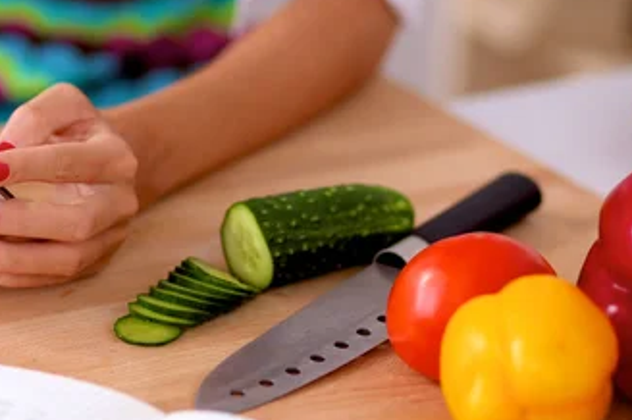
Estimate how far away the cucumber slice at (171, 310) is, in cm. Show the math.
Opposite edges: (129, 302), (206, 321)
Physical size ≈ 5.2 cm
Size in the image = sqrt((206 - 129)^2 + (321 - 302)^2) = 79 px
Focal length ≈ 1500 px
Distance from the camera = focal length * physical size / size in the image = 1500 * 5.2 / 79 = 98.7 cm
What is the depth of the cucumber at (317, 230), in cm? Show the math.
Opposite edges: (223, 254), (413, 207)
Physical size ≈ 13.8 cm
Size in the image = sqrt((413 - 223)^2 + (254 - 207)^2) = 196 px
Distance from the camera = focal length * physical size / size in the image = 1500 * 13.8 / 196 = 105.6 cm
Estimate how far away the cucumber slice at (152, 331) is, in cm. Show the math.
Opposite edges: (113, 325), (175, 340)
Physical size ≈ 4.1 cm
Size in the image = sqrt((175 - 113)^2 + (340 - 325)^2) = 64 px
Distance from the camera = focal length * physical size / size in the image = 1500 * 4.1 / 64 = 96.1 cm
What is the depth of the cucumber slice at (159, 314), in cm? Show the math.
Opposite edges: (128, 310), (196, 320)
Physical size ≈ 4.5 cm
Size in the image = sqrt((196 - 128)^2 + (320 - 310)^2) = 69 px
Distance from the camera = focal length * physical size / size in the image = 1500 * 4.5 / 69 = 97.8 cm
